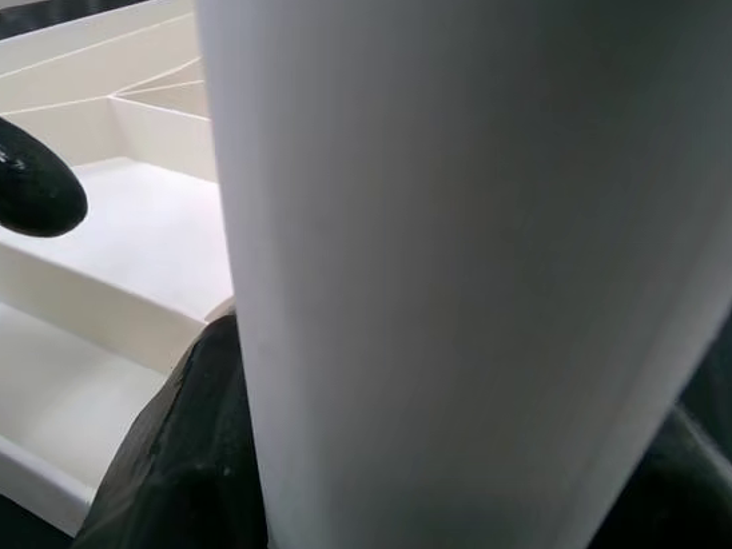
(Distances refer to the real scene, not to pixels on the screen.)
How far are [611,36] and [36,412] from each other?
0.557 ft

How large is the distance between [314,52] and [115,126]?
25.4 cm

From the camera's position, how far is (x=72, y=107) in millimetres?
251

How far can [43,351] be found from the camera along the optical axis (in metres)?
0.171

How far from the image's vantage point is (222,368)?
2.58 inches

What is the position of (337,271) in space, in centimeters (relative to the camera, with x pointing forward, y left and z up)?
(5.5, 0.3, 0.0)

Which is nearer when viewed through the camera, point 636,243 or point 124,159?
point 636,243

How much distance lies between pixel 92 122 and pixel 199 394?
0.800ft

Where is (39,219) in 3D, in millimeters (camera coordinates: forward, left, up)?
(124, 78, 13)

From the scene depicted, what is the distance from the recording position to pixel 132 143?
0.263 meters

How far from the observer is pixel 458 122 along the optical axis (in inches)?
1.80

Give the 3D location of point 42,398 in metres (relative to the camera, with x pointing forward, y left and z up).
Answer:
(0.156, 0.097, -0.037)

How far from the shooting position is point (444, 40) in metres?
0.043

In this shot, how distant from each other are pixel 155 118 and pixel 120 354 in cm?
13.0

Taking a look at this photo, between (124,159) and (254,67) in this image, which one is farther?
(124,159)

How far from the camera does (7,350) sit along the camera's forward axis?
0.562 feet

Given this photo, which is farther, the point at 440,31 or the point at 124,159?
the point at 124,159

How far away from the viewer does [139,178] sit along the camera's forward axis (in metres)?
0.253

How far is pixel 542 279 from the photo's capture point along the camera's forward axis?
51mm
